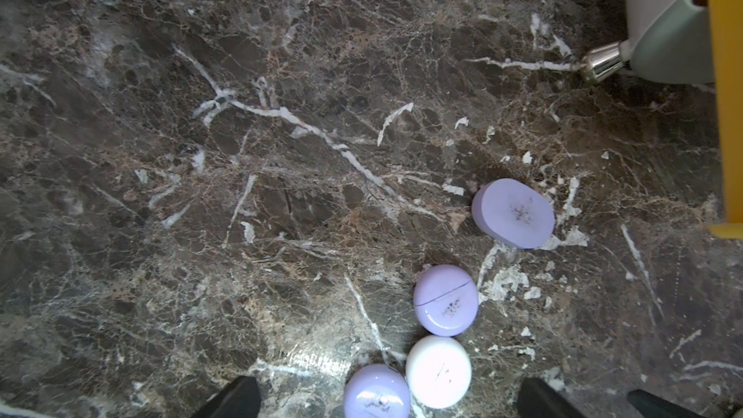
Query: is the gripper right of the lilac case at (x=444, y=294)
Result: no
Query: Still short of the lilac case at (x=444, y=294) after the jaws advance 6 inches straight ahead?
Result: no
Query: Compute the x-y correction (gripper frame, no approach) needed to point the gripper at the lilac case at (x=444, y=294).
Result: 1.6 inches to the right, then 1.5 inches down
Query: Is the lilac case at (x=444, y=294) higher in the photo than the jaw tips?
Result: yes
